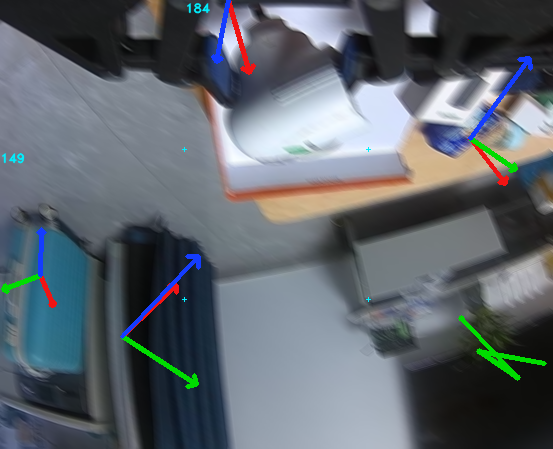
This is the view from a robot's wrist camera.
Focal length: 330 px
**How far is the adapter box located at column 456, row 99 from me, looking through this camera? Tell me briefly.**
About 0.6 feet from the camera.

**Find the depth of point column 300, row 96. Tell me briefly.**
Depth: 0.4 feet.

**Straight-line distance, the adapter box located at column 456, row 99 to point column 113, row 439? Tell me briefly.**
Just about 6.3 feet.

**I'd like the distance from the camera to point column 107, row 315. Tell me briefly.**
Estimated at 4.8 feet.

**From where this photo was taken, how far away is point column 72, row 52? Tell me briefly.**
Estimated at 0.2 feet.

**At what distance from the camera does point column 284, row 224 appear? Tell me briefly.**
Roughly 4.7 feet.

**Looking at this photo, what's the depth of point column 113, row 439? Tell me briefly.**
4.3 feet from the camera.

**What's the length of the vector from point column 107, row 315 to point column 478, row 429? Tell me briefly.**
Best guess: 6.1 feet.

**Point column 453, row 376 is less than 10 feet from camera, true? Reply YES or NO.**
YES

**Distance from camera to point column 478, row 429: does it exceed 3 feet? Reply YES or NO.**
YES

